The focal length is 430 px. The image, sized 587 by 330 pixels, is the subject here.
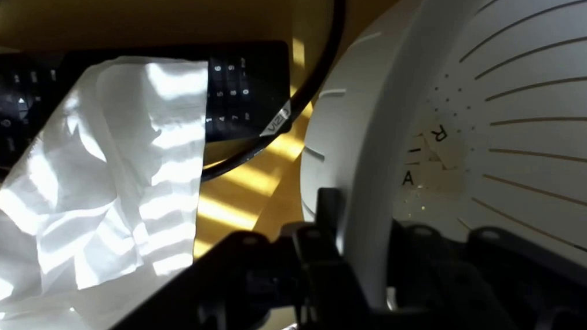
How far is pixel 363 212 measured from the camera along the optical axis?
0.128 meters

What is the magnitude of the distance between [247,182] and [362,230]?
161mm

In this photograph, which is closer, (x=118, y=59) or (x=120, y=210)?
(x=120, y=210)

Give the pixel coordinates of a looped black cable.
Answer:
(336, 10)

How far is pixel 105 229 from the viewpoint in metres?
0.181

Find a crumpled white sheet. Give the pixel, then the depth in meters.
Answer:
(113, 184), 0.182 meters

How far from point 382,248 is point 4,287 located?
16.6 cm

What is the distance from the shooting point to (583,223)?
0.233 m

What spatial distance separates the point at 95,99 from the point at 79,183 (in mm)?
39

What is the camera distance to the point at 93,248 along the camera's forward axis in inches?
7.17

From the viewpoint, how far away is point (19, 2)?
0.210m

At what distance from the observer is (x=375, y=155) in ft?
0.420

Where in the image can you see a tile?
(408, 178)

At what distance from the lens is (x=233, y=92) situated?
237 mm

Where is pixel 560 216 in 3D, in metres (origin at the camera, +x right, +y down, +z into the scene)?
(0.145, 0.028, 0.242)

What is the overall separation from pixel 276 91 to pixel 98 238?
124mm

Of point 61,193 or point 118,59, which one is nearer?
point 61,193

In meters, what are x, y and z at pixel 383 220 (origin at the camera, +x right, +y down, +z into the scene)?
(0.027, 0.017, 0.130)

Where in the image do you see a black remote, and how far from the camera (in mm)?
(240, 109), 241 mm

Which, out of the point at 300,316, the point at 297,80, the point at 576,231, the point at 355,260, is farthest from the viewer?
the point at 297,80

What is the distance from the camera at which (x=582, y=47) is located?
0.219 meters
